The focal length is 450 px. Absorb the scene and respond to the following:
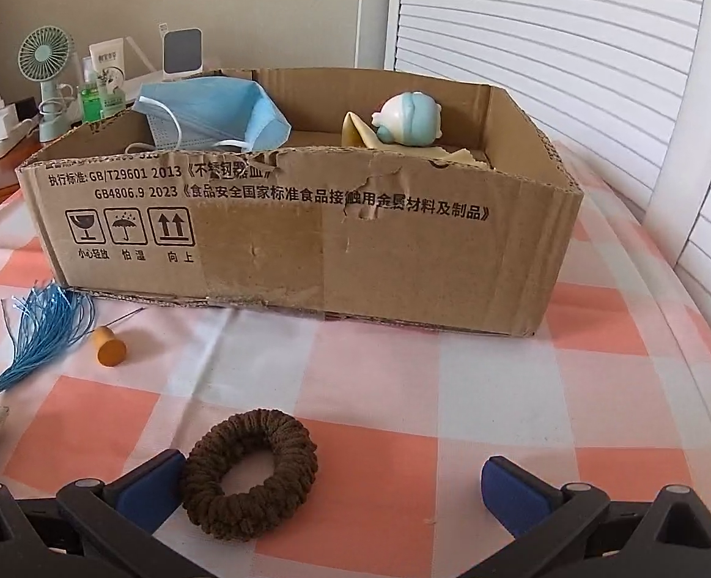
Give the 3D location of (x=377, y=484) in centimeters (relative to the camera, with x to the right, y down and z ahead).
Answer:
(0.8, 6.6, 14.4)

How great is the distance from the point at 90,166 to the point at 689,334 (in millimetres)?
321

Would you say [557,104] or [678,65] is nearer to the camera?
[678,65]

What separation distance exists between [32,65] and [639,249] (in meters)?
0.88

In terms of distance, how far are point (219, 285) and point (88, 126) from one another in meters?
0.14

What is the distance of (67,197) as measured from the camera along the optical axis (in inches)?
7.01

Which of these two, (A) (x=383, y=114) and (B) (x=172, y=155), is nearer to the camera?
(B) (x=172, y=155)

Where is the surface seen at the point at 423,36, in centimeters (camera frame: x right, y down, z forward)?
(13.0, -48.2, 76.3)

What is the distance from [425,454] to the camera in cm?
15.4

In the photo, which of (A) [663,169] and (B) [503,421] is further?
(A) [663,169]

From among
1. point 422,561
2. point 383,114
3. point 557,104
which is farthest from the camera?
point 557,104

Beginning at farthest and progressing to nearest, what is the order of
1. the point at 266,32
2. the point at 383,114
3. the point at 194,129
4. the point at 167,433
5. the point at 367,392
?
the point at 266,32 → the point at 383,114 → the point at 194,129 → the point at 367,392 → the point at 167,433

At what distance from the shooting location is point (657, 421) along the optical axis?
16.4 cm

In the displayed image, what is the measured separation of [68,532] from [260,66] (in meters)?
0.99

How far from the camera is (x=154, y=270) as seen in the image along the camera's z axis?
0.653ft

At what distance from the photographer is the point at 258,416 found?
146 millimetres

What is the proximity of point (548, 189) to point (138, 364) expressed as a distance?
180mm

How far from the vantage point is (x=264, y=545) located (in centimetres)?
12.1

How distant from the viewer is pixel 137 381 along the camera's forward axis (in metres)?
0.17

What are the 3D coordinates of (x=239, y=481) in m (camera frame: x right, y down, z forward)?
(-0.037, 0.061, 0.134)

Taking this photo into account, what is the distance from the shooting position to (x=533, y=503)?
3.74 inches

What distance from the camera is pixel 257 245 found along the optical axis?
0.18 m

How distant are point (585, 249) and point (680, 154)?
143 millimetres
